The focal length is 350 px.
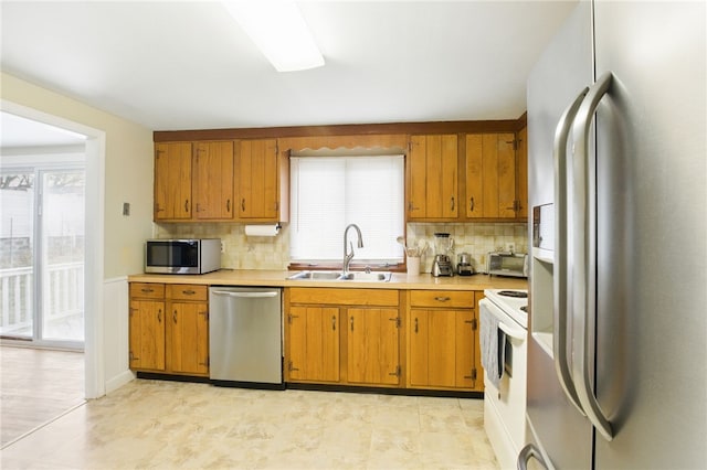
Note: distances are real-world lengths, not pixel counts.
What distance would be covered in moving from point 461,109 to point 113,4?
232 cm

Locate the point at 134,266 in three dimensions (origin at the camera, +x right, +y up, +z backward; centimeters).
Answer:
(-203, -29, -323)

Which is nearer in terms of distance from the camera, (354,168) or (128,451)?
(128,451)

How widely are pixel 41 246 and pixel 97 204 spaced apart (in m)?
2.18

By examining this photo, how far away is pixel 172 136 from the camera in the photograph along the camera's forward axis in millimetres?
3451

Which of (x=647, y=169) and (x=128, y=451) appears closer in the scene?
(x=647, y=169)

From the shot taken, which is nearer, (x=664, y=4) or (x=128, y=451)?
(x=664, y=4)

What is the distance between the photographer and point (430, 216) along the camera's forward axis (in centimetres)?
315

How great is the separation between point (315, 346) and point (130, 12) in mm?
2434

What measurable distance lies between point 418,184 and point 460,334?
1.33 meters

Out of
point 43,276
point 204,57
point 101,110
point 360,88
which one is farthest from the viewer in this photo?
point 43,276

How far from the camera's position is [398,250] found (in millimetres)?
3477

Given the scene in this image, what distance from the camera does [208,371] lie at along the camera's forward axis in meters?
3.01

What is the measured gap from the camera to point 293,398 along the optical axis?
2.77 meters

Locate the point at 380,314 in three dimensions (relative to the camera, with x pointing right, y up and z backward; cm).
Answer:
(22, -65, -281)

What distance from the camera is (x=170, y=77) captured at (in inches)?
89.7

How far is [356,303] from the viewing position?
284cm

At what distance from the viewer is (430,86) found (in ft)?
7.83

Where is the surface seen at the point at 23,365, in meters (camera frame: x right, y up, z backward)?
(-3.34, -1.32, -3.54)

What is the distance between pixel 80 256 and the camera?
13.8ft

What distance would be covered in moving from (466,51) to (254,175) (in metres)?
2.18

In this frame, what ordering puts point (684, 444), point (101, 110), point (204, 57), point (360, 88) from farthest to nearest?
point (101, 110) → point (360, 88) → point (204, 57) → point (684, 444)

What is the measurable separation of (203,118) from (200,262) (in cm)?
129
